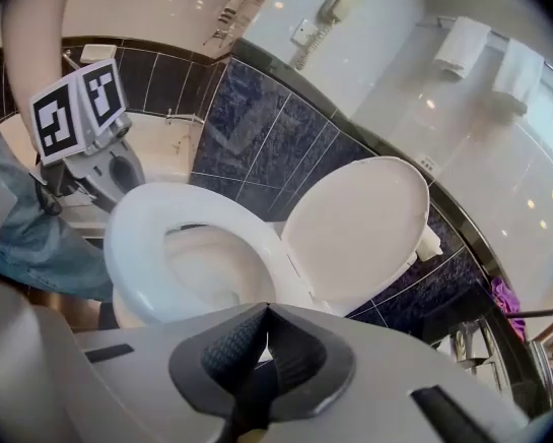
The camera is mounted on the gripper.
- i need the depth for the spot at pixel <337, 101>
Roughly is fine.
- 53 centimeters
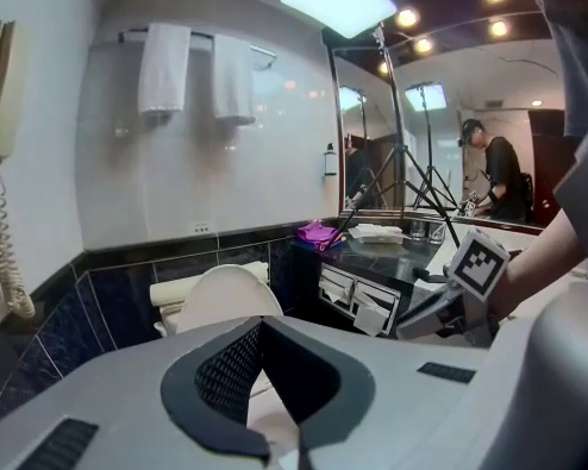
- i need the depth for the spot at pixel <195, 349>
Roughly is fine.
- 6 centimeters
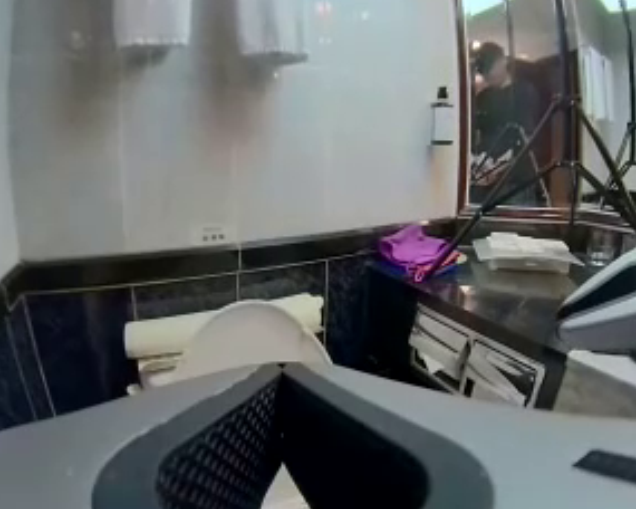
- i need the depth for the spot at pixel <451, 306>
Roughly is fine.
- 69 centimeters
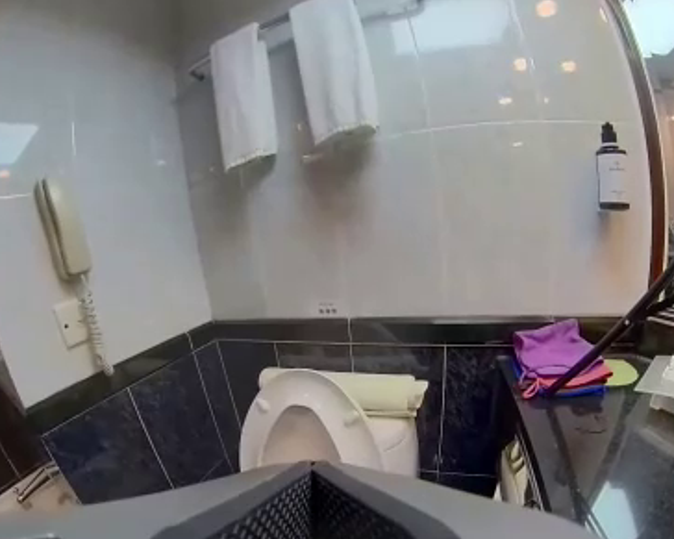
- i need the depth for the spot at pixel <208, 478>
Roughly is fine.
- 70 centimeters
